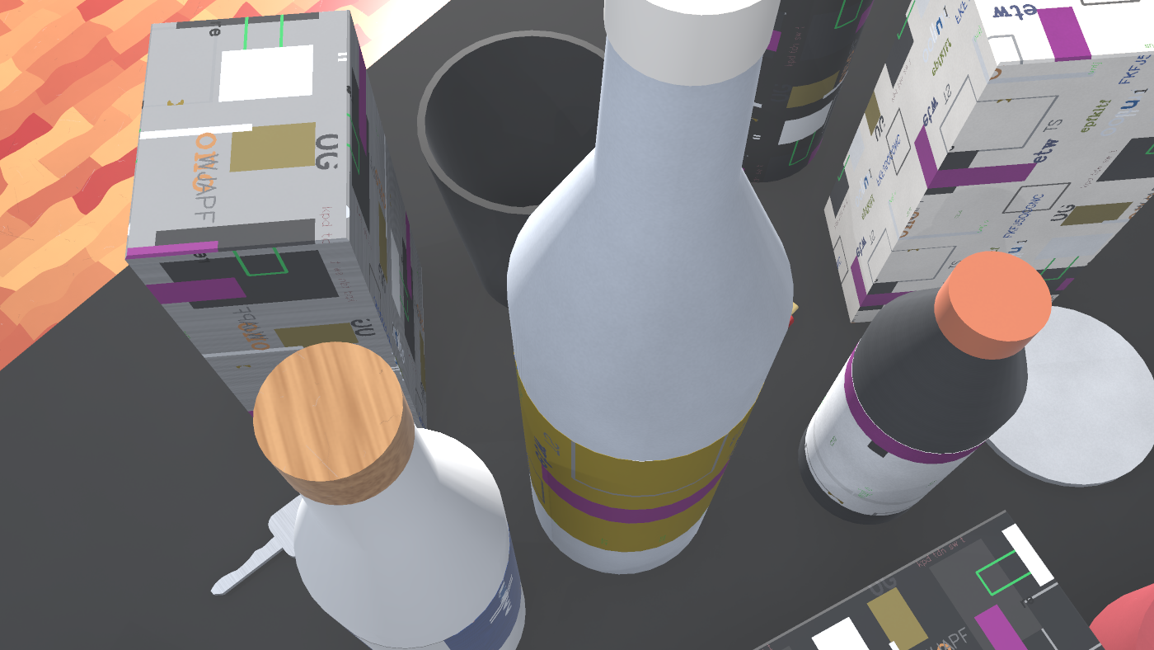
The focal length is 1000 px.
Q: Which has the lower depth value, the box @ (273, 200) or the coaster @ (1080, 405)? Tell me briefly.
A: The box, by the look of it.
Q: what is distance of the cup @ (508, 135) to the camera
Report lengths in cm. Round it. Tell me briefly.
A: 45 centimetres, roughly.
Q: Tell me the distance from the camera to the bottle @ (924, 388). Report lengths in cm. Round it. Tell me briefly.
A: Roughly 32 centimetres from the viewpoint.
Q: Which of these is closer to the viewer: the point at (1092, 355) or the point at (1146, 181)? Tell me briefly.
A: I'd say the point at (1146, 181).
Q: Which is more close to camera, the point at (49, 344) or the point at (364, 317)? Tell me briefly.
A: The point at (364, 317) is in front.
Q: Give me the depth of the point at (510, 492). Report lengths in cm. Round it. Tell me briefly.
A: I'd say 43 centimetres.
